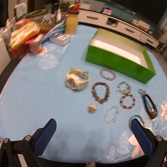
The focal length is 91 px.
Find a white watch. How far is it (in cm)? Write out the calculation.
Pixel: (77, 80)
Edge pixels: (66, 77), (88, 82)
Size in pixels = sqrt((88 - 66)**2 + (82 - 77)**2) = 23 px
Physical size ~ 6.1 cm
Distance = focal length * physical size / size in pixels = 91 * 6.1 / 23 = 24.1 cm
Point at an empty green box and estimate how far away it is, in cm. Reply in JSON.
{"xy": [117, 63], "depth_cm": 29.7}
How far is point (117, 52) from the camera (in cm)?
40.5
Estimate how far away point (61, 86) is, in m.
0.246
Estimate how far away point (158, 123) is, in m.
0.265
